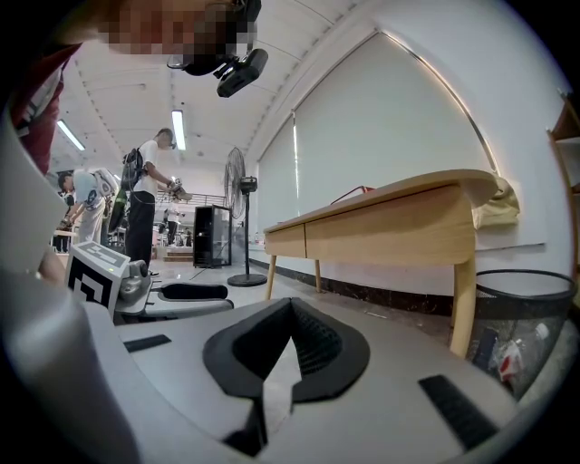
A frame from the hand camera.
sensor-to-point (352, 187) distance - 108.7 cm
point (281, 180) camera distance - 221.1 cm
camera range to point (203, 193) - 358.0 cm
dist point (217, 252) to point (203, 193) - 242.1 cm
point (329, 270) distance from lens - 104.8 cm
